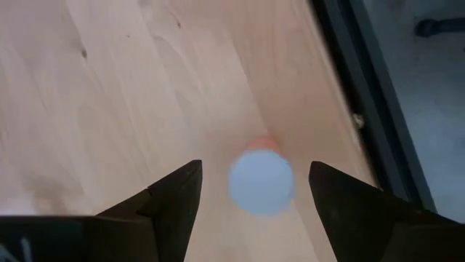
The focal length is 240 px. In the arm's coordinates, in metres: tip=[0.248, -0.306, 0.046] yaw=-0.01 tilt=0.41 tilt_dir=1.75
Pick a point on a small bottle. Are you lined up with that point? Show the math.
Small bottle: at (260, 183)
Going straight down, the gripper lands at: (256, 174)
Error right in the picture ≈ 0.001 m
Error up in the picture ≈ 0.000 m
Picture right, in the arm's axes = (cos(yaw), sin(yaw)) = (cos(-0.01), sin(-0.01)) = (1.000, -0.010)
Picture up, in the arm's axes = (-sin(yaw), cos(yaw)) = (0.010, 1.000)
Move = error right * picture right + error up * picture up = 0.001 * (1.000, -0.010) + 0.000 * (0.010, 1.000) = (0.001, 0.000) m
New position = tip + move = (0.248, -0.306) + (0.001, 0.000) = (0.249, -0.306) m
Distance to move = sqrt(0.001^2 + 0.000^2) = 0.001 m
Lined up (within 0.02 m)? 0.001 < 0.02, so yes
